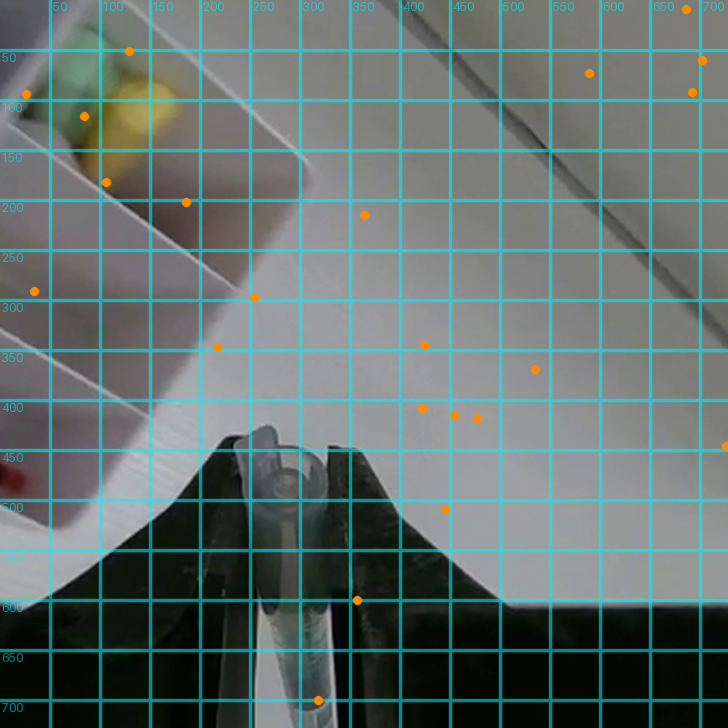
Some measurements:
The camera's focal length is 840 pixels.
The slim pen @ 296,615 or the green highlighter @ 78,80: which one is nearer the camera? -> slim pen
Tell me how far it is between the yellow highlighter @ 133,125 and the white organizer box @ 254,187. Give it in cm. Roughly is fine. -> 5
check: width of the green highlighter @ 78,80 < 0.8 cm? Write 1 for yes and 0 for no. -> 0
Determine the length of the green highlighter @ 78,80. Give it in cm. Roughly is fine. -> 3
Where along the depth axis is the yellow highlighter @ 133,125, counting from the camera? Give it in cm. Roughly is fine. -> 28
